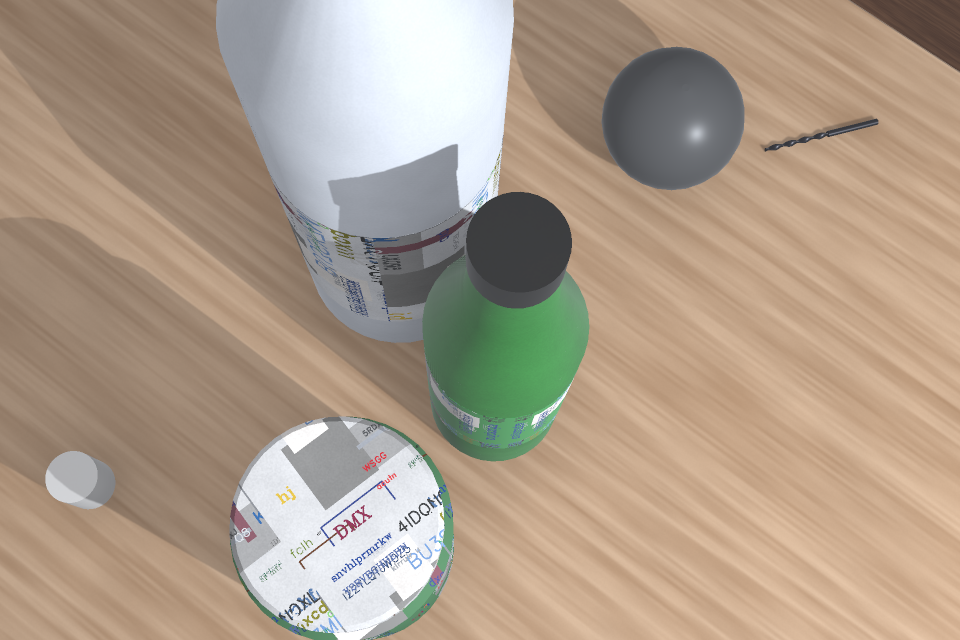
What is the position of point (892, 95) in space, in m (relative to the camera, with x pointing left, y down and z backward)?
(-0.210, -0.114, -0.601)

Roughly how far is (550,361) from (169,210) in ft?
0.849

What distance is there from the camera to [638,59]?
54.7 centimetres

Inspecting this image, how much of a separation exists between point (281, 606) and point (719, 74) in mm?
303

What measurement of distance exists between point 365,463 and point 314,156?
0.409 feet

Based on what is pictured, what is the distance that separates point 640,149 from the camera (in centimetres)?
53.7

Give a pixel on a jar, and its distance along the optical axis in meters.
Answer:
[342, 530], 0.417 meters

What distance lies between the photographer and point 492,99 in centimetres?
35.6

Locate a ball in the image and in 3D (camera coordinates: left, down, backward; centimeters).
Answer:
(673, 118), at (-8.6, -9.0, -52.6)

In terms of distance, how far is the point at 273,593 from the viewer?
41.1 cm

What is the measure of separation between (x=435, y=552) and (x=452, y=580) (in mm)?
124

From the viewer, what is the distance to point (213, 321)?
564mm

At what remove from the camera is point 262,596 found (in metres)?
0.411

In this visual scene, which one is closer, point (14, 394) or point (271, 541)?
point (271, 541)

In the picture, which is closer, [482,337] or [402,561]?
[482,337]

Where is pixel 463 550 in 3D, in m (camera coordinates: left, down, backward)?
(0.008, 0.105, -0.539)

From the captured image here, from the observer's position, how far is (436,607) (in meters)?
0.532

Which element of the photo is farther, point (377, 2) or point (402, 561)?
point (402, 561)

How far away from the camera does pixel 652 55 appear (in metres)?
0.543
